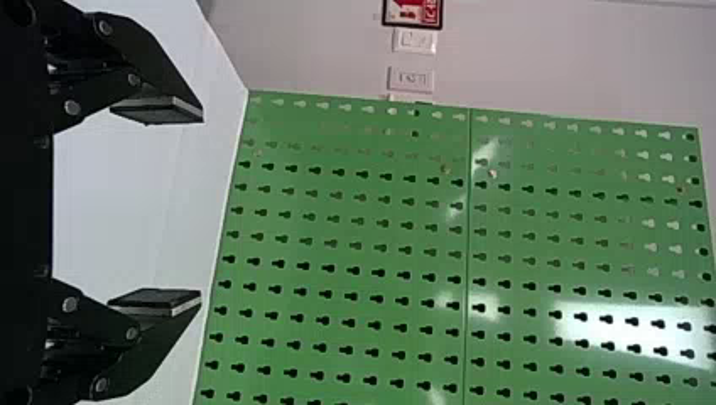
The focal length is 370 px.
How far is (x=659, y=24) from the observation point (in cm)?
94.3

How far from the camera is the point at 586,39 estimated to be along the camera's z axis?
93.1 centimetres

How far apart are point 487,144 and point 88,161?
63.7 centimetres

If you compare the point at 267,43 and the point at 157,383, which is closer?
the point at 157,383

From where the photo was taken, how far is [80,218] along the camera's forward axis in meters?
0.375

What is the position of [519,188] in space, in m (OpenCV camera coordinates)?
(0.309, -0.032, 0.692)

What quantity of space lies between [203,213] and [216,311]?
0.585 ft

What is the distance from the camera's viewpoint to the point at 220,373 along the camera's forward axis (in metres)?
0.615

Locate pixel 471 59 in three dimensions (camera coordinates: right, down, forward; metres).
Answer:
(0.289, -0.365, 0.913)

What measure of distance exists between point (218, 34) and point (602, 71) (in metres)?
0.976

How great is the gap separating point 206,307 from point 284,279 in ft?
0.465

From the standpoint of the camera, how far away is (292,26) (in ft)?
3.049

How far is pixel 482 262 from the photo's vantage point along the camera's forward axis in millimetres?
659

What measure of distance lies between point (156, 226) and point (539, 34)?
983mm

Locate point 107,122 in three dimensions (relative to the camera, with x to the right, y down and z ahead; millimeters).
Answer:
(-277, -92, 401)

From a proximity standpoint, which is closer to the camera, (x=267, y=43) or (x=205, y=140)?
(x=205, y=140)

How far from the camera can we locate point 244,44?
0.917 meters

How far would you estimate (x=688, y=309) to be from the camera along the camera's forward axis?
0.642m

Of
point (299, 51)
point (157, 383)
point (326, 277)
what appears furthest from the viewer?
point (299, 51)

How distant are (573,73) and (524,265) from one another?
0.562m

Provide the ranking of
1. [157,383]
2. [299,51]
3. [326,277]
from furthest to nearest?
[299,51], [326,277], [157,383]

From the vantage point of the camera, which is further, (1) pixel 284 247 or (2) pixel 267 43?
(2) pixel 267 43

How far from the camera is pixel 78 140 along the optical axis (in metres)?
0.368
